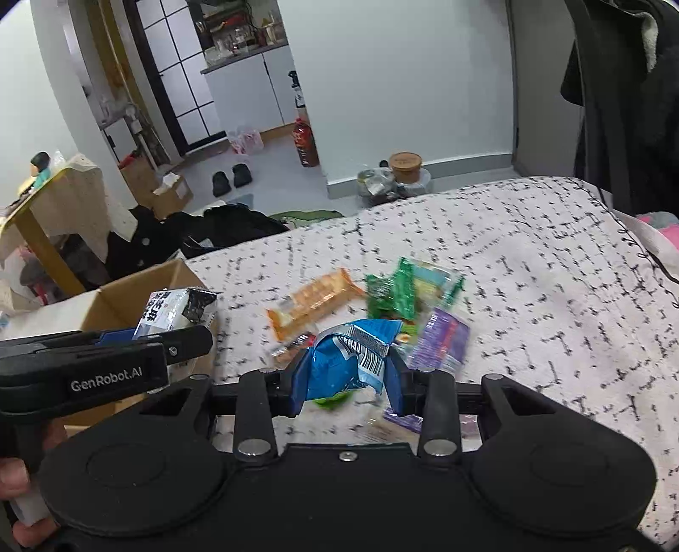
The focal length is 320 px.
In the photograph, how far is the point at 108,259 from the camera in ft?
3.413

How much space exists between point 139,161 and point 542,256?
6.679 ft

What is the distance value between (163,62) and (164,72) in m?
0.109

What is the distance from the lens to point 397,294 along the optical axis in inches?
11.31

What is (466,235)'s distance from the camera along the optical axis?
361 millimetres

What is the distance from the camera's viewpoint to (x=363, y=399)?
0.261m

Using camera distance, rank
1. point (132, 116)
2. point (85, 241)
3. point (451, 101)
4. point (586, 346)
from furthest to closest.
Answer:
point (132, 116)
point (451, 101)
point (85, 241)
point (586, 346)

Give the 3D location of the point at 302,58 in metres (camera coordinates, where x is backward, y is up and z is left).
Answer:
(-1.011, 0.860, 0.178)

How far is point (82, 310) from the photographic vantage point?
46.9 cm

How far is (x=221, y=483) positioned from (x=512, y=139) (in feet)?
5.285

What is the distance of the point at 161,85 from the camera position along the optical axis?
2.201 meters

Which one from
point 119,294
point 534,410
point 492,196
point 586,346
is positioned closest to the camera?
point 534,410

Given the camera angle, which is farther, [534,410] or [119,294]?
[119,294]

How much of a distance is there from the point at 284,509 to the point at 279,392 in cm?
5.1

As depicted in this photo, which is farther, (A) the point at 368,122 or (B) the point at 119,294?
(A) the point at 368,122

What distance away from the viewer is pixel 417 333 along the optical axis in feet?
0.866

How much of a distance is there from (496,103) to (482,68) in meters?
0.178

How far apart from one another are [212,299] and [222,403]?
0.378 ft

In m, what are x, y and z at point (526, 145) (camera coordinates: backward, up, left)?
(-1.161, 0.596, -0.798)

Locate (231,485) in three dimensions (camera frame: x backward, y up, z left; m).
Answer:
(-0.045, -0.037, 0.021)

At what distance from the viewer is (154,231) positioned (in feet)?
4.107

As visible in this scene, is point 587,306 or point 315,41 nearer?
point 587,306

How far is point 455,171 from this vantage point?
1.356 m
